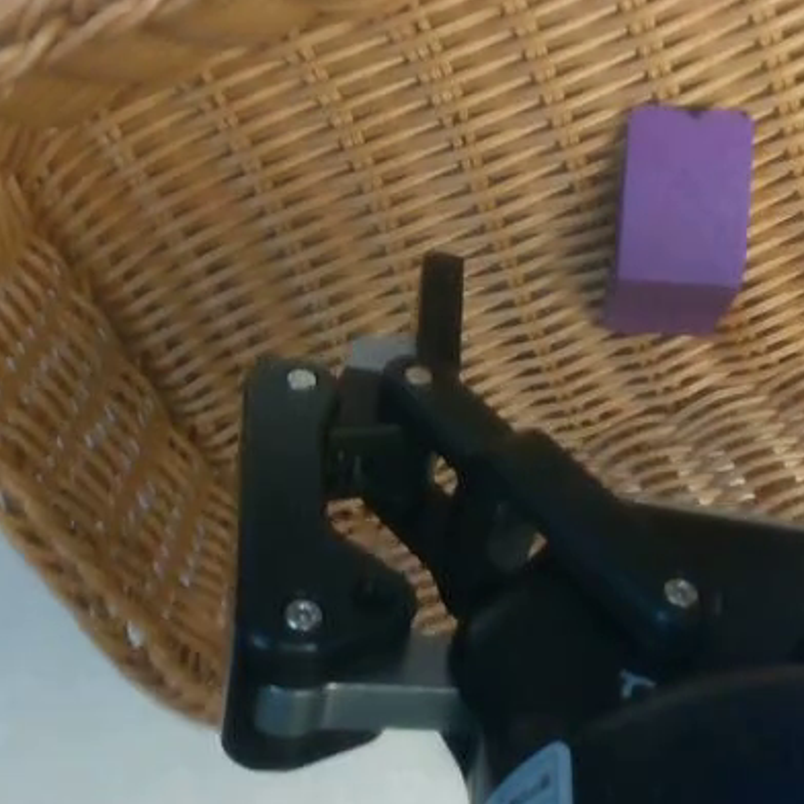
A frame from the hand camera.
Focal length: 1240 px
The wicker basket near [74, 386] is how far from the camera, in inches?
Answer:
12.6 inches
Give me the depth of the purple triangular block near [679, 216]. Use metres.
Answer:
0.292 metres
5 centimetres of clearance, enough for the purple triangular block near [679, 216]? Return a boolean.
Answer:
true
